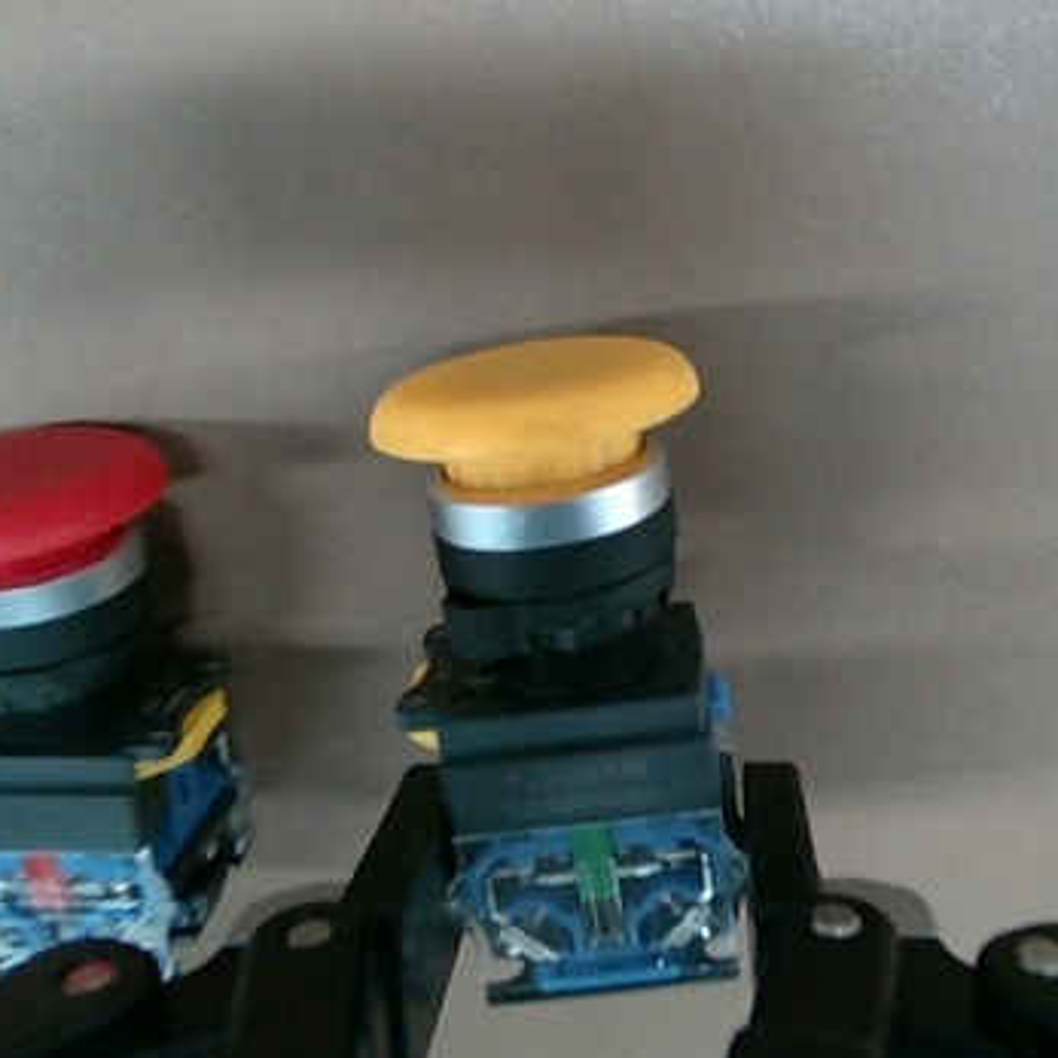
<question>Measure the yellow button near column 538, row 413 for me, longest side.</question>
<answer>Physically, the yellow button near column 538, row 413 is about 41 millimetres in length.</answer>
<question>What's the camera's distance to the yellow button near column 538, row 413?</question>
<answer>The camera is separated from the yellow button near column 538, row 413 by 143 millimetres.</answer>
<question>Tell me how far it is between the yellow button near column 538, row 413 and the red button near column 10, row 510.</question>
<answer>The actual distance between the yellow button near column 538, row 413 and the red button near column 10, row 510 is close to 74 millimetres.</answer>
